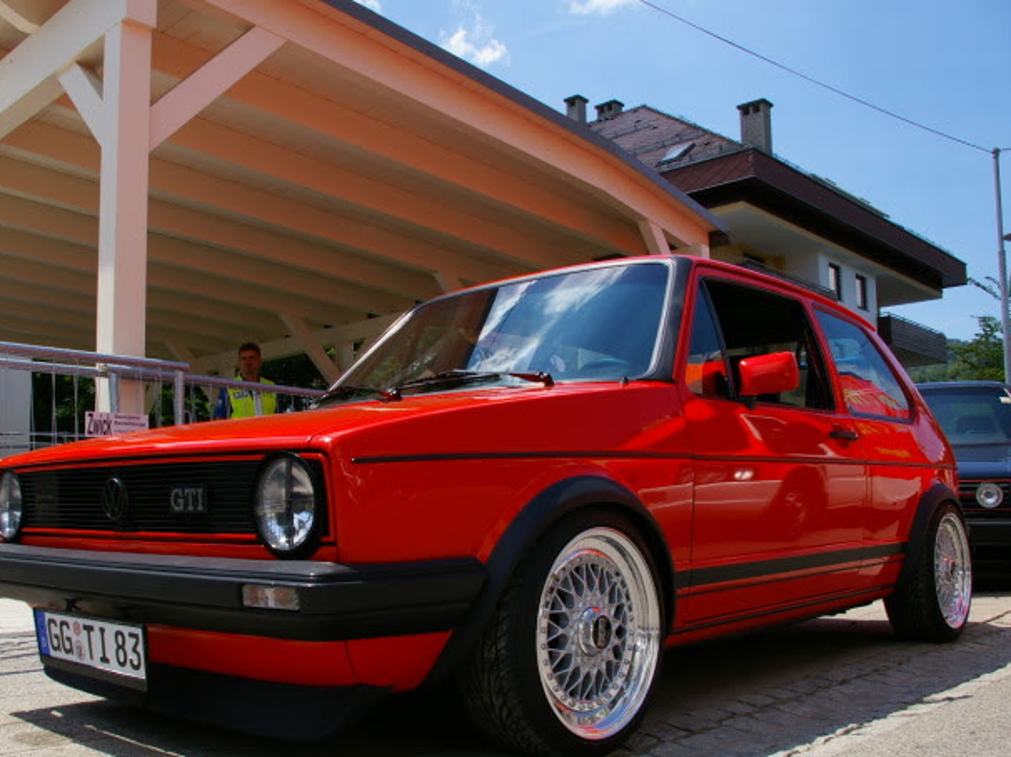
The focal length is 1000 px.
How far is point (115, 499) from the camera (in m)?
2.215
